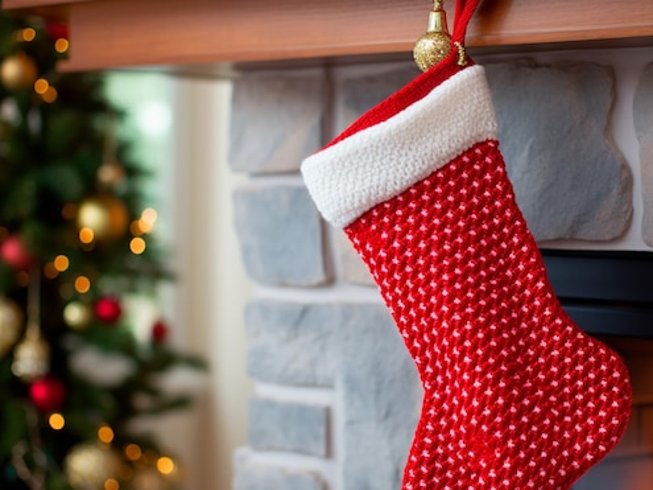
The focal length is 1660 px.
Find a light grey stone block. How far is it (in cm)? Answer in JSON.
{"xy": [376, 407], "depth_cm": 180.2}
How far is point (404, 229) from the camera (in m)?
1.50
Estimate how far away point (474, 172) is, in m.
1.53
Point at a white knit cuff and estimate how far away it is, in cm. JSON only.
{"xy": [401, 148], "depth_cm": 149.4}
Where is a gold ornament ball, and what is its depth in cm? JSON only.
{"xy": [91, 466], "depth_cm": 241.0}
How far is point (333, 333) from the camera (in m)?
1.84
